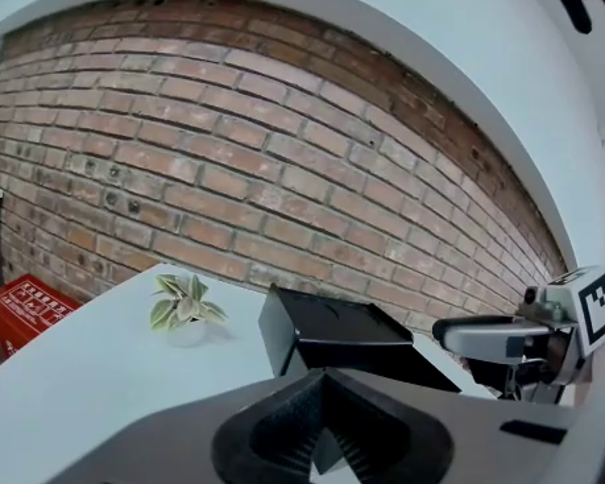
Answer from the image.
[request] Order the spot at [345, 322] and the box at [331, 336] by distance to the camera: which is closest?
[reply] the box at [331, 336]
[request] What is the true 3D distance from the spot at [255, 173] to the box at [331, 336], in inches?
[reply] 14.4 inches
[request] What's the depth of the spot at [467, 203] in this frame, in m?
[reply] 0.518 meters
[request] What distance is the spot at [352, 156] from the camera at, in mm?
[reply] 456 millimeters
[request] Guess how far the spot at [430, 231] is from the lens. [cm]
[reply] 51.2 centimeters
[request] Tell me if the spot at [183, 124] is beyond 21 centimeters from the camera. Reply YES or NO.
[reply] YES
